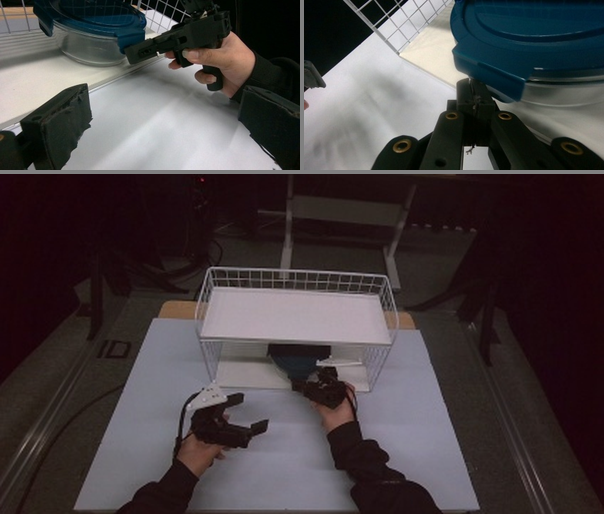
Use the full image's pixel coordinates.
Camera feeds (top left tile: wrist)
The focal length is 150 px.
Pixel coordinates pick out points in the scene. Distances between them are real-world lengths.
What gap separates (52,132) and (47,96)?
5.67 inches

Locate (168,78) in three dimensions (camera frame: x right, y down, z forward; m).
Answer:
(0.037, -0.012, 0.294)

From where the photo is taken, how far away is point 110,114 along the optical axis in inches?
7.86

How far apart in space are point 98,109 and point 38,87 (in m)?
0.075

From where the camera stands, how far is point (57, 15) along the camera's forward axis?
7.41 inches

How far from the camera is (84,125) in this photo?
0.264 ft

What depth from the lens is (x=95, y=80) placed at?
0.719 ft

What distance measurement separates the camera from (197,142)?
0.675 ft

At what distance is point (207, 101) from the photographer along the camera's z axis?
0.907 ft

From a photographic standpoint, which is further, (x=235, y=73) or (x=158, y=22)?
(x=158, y=22)

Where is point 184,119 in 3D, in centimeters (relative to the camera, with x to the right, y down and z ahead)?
(5.2, 5.3, 22.8)

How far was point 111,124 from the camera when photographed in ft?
0.619

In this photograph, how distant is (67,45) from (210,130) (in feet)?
0.782

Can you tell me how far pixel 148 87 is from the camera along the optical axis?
0.258 meters

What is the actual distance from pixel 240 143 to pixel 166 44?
0.183 meters

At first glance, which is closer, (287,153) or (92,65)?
(287,153)

